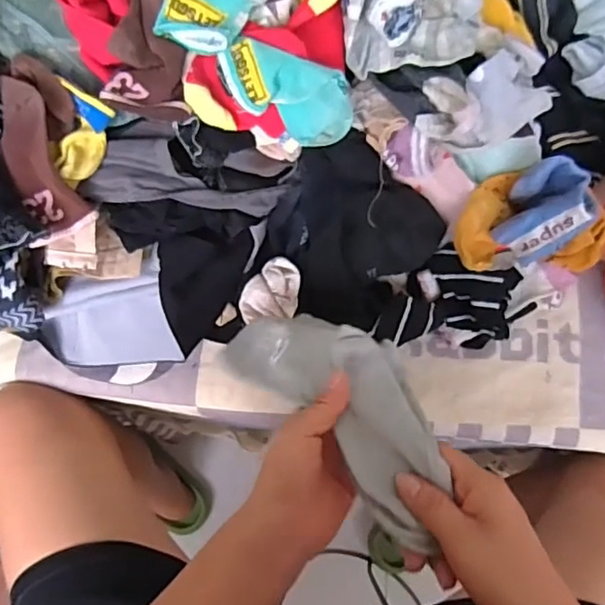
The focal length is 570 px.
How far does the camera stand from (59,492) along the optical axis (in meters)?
0.509

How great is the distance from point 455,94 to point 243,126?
0.597ft

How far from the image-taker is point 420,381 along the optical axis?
0.576 metres

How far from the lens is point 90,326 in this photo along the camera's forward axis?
564mm

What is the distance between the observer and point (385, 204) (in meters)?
0.515

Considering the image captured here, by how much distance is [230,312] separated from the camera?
0.550 metres

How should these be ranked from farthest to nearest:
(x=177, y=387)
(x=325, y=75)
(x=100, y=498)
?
1. (x=177, y=387)
2. (x=100, y=498)
3. (x=325, y=75)

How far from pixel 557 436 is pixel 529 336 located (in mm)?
103

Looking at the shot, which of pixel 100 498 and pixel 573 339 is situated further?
pixel 573 339

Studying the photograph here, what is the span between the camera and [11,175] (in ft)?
1.516

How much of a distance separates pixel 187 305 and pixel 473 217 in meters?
0.275

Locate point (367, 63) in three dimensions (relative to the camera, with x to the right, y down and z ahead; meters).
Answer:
(0.057, -0.209, 0.495)

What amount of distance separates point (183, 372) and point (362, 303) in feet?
0.643

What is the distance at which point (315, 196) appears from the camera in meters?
0.537

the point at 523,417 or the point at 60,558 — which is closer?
the point at 60,558

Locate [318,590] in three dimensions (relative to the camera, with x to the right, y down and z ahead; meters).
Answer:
(0.022, 0.391, 0.770)

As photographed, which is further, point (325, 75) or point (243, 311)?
point (243, 311)

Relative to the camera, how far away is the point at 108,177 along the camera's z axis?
482 millimetres

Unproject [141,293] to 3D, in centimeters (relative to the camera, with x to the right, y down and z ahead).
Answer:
(-15.2, -0.8, 53.4)

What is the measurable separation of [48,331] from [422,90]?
0.423 meters

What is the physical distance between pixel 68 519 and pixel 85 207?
274mm

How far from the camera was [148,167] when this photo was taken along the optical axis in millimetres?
477

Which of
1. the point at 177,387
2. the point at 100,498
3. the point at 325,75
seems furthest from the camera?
the point at 177,387
